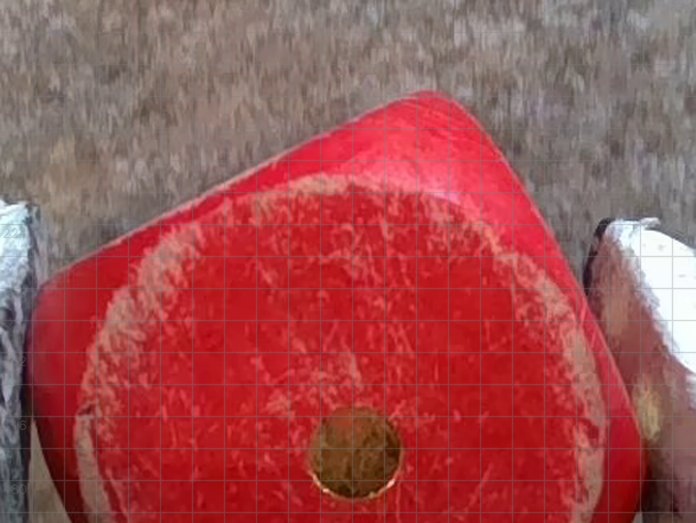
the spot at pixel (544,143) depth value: 5.5 in
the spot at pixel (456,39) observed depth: 5.4 in
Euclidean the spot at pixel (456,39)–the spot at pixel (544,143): 0.7 in
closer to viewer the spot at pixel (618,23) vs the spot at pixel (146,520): the spot at pixel (146,520)
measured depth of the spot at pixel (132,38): 5.3 in
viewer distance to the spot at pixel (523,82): 5.4 in
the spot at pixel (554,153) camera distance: 5.5 in
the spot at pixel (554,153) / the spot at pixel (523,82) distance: 0.4 in
